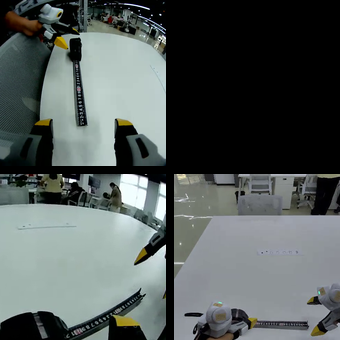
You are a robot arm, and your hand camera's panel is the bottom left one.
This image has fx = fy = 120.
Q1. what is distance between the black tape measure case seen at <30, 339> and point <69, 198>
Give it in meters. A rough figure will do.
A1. 3.39 meters

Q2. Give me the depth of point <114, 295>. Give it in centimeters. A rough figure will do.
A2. 29 centimeters

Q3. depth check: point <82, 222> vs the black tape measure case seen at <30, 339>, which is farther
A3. point <82, 222>

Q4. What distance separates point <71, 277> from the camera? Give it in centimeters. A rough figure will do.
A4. 30 centimeters

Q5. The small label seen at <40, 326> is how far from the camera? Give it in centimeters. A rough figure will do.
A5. 10 centimeters

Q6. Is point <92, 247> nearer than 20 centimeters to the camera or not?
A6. no

